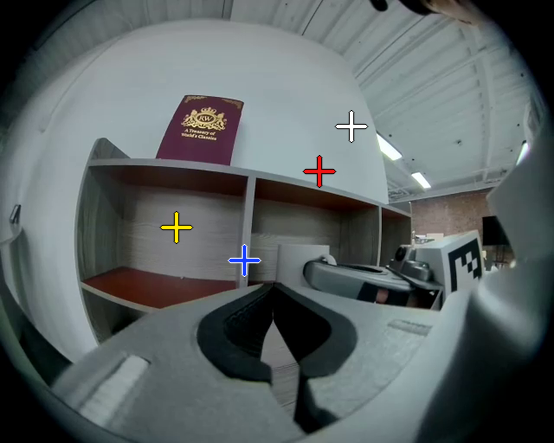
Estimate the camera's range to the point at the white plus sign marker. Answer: Roughly 46.2 cm.
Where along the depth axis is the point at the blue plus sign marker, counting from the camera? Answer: Roughly 17.0 cm.
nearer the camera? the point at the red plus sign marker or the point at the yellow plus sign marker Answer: The point at the yellow plus sign marker.
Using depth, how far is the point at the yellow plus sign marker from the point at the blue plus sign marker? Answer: Roughly 19.7 cm.
